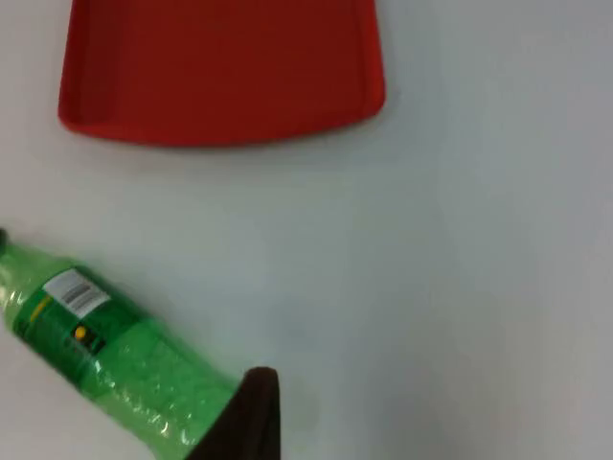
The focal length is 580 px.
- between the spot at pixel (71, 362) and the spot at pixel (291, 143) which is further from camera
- the spot at pixel (291, 143)
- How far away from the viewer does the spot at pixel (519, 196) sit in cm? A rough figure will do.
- about 41 cm
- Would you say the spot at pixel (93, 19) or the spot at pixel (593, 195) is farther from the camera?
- the spot at pixel (93, 19)
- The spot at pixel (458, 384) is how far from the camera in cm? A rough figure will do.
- about 37 cm
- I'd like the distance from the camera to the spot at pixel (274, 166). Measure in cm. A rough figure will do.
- about 43 cm
